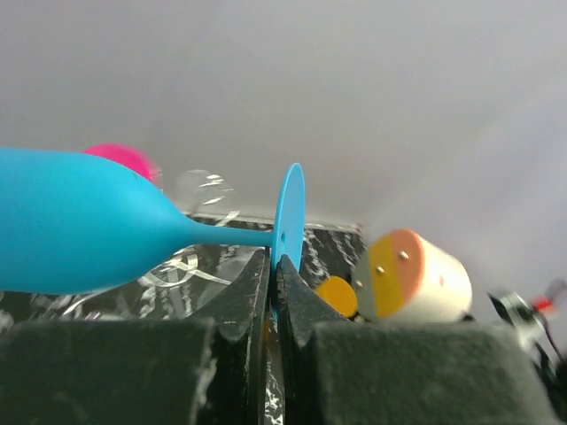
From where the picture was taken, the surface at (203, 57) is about 22.0 inches away.
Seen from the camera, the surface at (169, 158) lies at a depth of 27.7 inches.
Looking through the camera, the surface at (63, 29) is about 18.4 inches away.
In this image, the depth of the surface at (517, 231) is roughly 32.7 inches.
